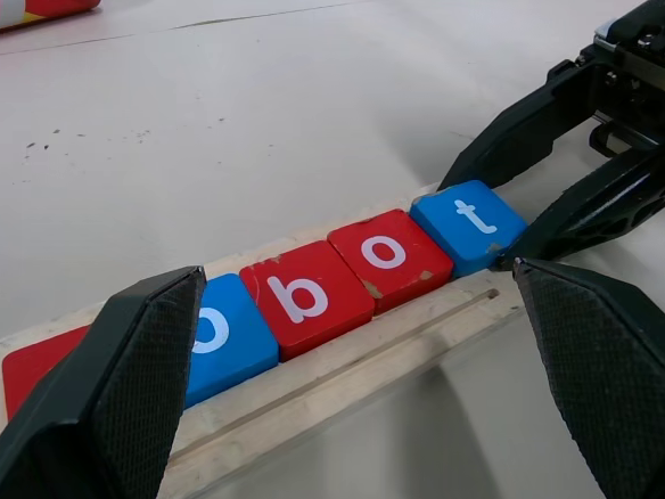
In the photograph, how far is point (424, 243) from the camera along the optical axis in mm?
150

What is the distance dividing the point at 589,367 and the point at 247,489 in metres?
0.076

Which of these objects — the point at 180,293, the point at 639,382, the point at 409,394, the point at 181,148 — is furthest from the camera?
the point at 181,148

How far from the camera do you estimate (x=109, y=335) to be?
0.218 feet

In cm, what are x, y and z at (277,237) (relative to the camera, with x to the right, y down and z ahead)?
(-2.0, -0.4, 16.1)

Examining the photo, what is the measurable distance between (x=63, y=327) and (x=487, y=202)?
0.458ft

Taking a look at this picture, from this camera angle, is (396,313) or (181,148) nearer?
(396,313)

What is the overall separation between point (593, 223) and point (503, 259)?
0.092 feet

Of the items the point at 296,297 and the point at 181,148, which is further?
the point at 181,148

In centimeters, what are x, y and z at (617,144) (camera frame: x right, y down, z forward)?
(10.8, -4.0, 17.1)

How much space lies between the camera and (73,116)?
0.203m

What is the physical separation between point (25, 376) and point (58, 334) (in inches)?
0.55

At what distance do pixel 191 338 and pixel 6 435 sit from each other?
0.138 ft

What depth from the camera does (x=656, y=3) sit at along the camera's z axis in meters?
0.148

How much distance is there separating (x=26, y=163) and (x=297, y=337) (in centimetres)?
14.0

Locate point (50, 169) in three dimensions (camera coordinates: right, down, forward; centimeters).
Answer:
(-11.3, -3.2, 17.6)

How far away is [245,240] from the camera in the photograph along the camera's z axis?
0.158m

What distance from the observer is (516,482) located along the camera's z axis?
10.8 cm

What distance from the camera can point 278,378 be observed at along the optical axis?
118mm

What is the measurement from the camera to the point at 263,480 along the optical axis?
0.336 ft

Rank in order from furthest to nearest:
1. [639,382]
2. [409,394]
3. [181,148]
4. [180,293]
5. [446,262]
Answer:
1. [181,148]
2. [446,262]
3. [409,394]
4. [180,293]
5. [639,382]

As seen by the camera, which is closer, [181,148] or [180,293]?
[180,293]

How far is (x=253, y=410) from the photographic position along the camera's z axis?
111 millimetres
